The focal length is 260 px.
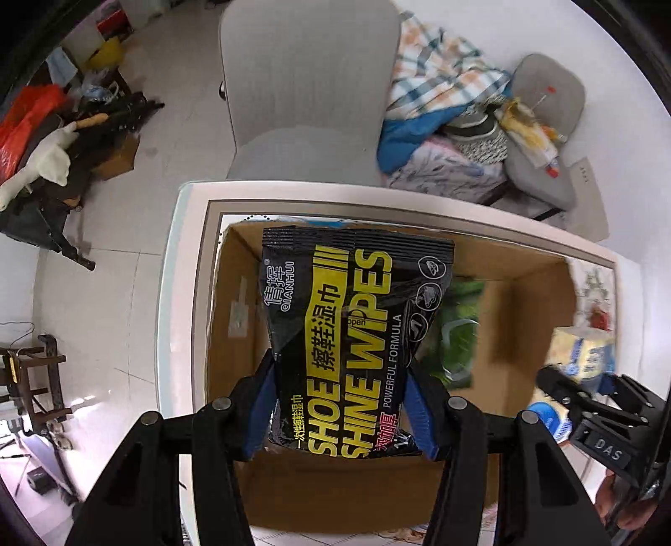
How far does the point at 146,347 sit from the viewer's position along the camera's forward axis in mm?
907

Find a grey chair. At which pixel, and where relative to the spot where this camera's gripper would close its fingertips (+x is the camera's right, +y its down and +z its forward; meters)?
(305, 97), offset (-0.076, -0.481, 0.357)

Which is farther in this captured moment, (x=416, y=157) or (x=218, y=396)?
(x=416, y=157)

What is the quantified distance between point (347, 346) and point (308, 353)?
1.5cm

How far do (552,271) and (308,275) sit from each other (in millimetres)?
276

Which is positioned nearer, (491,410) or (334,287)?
(334,287)

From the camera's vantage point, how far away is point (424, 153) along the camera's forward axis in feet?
2.37

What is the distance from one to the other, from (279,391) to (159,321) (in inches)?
10.09

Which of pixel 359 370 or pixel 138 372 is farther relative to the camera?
pixel 138 372

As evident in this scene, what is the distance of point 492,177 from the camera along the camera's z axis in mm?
759

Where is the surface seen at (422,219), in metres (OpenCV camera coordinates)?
(0.103, -0.081, 0.294)

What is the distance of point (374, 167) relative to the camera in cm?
61.4

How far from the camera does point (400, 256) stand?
9.2cm

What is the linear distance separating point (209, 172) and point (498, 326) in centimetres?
124.9

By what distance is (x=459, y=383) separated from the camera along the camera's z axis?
264mm

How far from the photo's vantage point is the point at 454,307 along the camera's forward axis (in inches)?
8.86

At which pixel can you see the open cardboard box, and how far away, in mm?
(235,360), 203 mm

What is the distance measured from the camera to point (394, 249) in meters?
0.09

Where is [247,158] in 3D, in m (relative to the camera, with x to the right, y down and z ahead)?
(-0.235, -0.330, 0.583)
